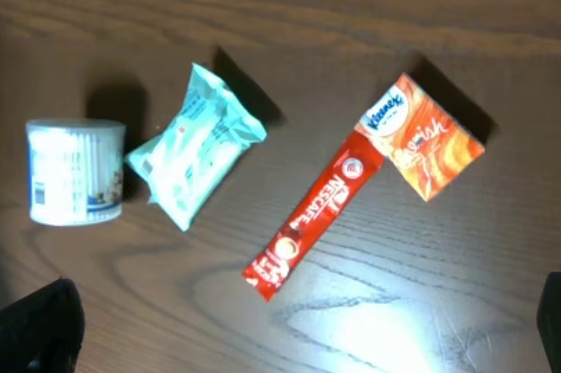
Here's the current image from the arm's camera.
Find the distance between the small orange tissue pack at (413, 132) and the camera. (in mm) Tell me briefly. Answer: The small orange tissue pack at (413, 132) appears at a camera distance of 295 millimeters.
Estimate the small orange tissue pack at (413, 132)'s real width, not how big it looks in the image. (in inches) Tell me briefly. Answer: The physical width of the small orange tissue pack at (413, 132) comes out to 1.8 inches.
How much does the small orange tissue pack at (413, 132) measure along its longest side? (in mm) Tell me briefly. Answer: The physical length of the small orange tissue pack at (413, 132) comes to roughly 69 millimeters.
